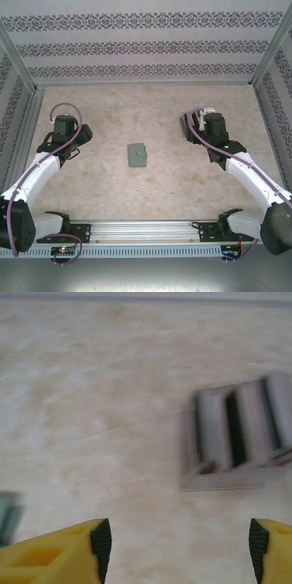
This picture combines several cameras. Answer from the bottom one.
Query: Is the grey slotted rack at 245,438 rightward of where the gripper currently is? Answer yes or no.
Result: yes
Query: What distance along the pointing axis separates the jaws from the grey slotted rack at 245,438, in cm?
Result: roughly 13.3 centimetres
